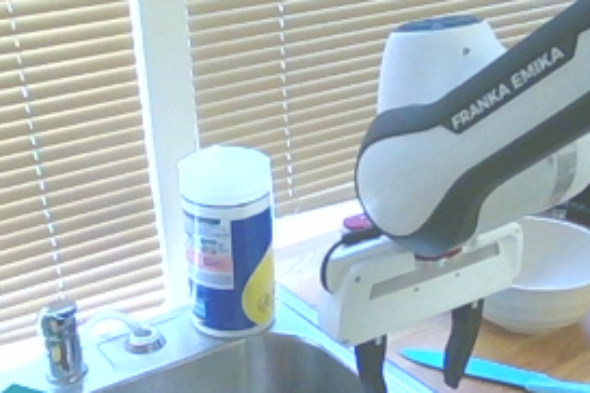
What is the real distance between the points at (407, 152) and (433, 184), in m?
0.027
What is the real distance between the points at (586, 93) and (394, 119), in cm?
13.5
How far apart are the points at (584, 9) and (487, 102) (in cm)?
7.4
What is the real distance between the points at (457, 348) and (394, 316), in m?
0.109
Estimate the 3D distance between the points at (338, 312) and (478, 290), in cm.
14.8
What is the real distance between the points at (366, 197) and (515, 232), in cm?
23.1
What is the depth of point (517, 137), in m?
0.476
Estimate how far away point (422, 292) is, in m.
0.722
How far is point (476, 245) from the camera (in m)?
0.732
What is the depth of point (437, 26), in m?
0.627
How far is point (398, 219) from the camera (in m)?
0.547
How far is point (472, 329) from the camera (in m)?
0.781
